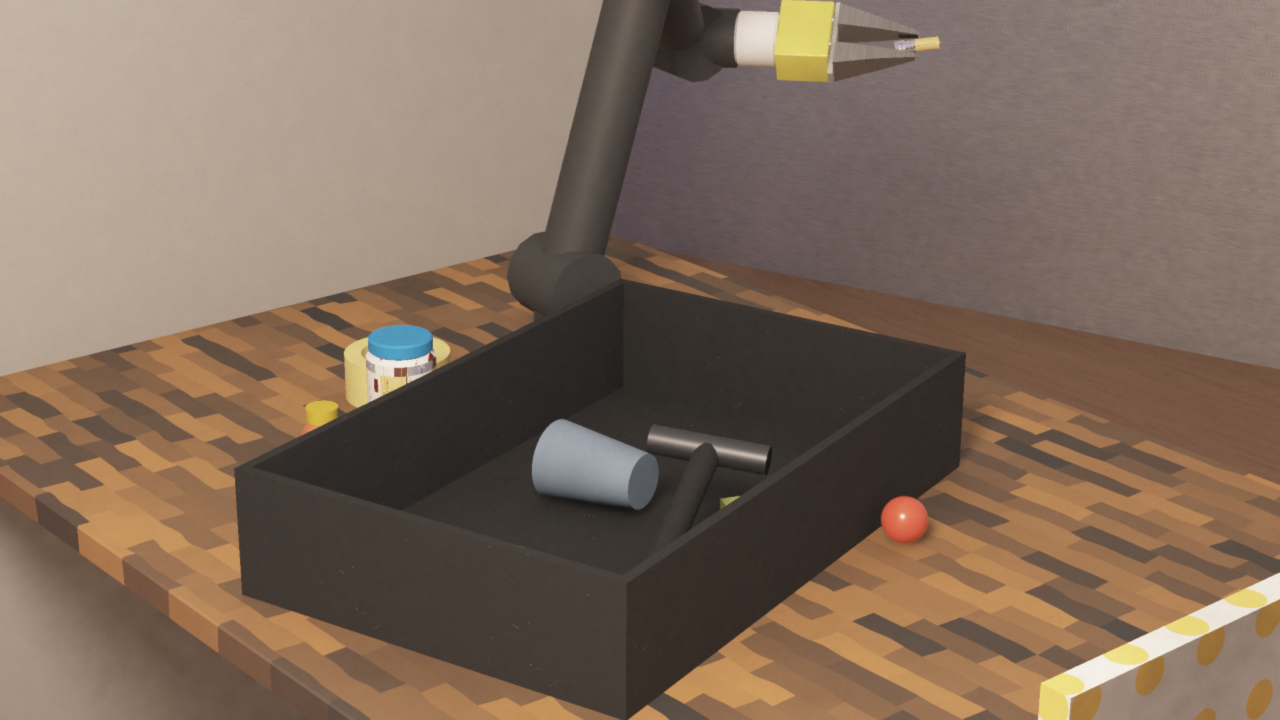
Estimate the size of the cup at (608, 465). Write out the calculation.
True span ≈ 11.7 cm
Endpoints: (534, 455), (658, 472)
Span in pixels = √((658 − 534)² + (472 − 455)²) = 125 px
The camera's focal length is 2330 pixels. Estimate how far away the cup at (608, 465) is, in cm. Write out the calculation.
Distance = focal length × true span ÷ span in pixels = 2330 × 11.7 ÷ 125 = 218.1 cm
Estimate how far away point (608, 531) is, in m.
2.147
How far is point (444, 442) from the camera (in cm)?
222.6
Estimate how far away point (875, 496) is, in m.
2.143
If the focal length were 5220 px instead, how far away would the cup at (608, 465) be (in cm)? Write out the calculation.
Distance = focal length × true span ÷ span in pixels = 5220 × 11.7 ÷ 125 = 488.6 cm
